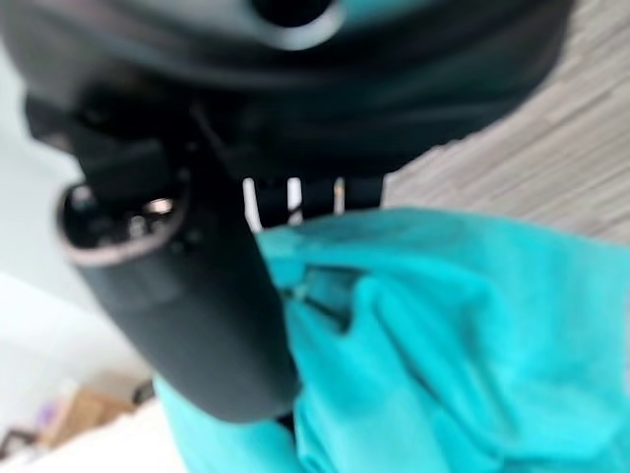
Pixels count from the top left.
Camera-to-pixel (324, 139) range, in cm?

6.3 centimeters

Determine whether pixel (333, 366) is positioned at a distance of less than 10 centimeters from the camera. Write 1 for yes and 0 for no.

1

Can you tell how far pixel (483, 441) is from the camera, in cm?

8.2 centimeters

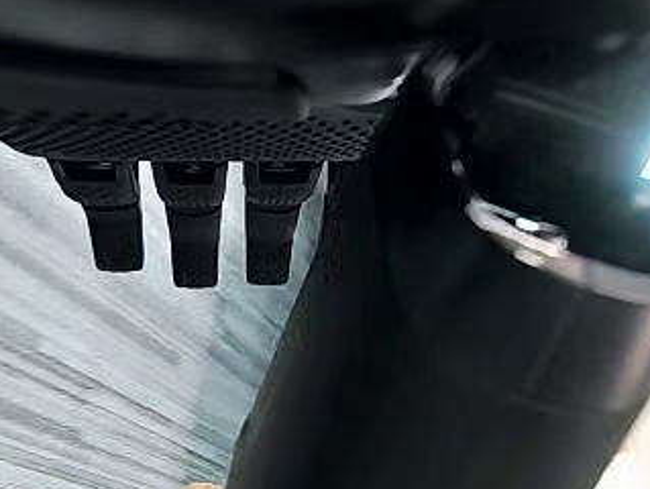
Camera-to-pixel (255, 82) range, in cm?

6.4 centimeters

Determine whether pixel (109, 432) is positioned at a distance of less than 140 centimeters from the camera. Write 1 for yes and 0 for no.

1

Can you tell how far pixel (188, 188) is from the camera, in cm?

15.5 centimeters

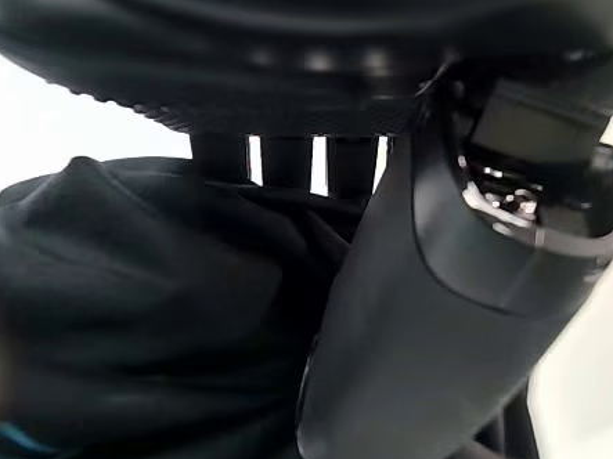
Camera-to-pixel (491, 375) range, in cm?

6.4 centimeters

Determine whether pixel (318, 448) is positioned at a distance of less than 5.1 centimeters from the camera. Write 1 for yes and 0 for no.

0

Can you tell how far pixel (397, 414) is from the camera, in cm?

7.6 centimeters

